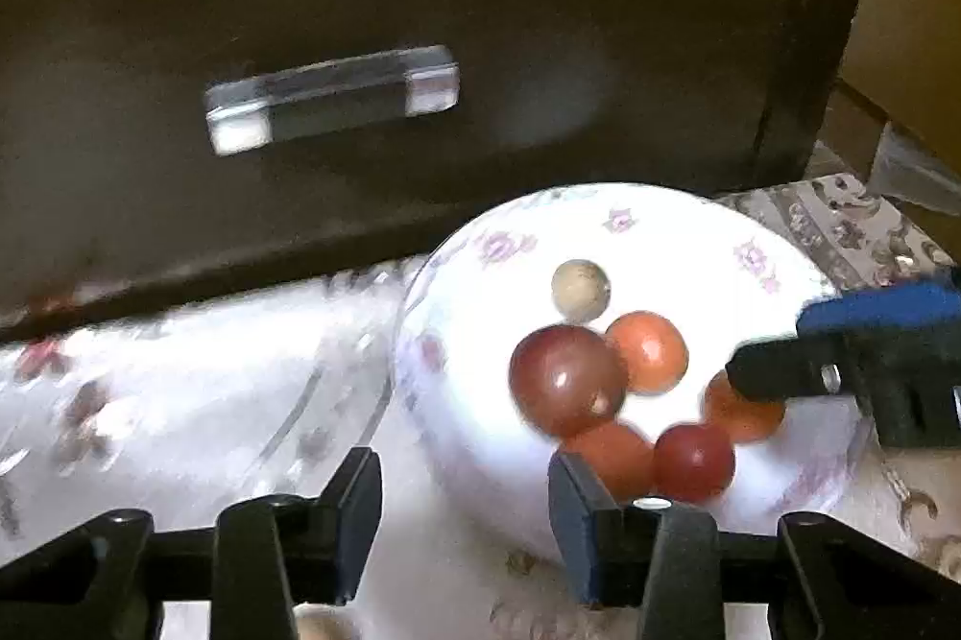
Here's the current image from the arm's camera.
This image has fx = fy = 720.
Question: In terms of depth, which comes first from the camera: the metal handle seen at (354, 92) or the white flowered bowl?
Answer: The metal handle

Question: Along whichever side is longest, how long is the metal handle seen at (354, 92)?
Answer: 3.6 in

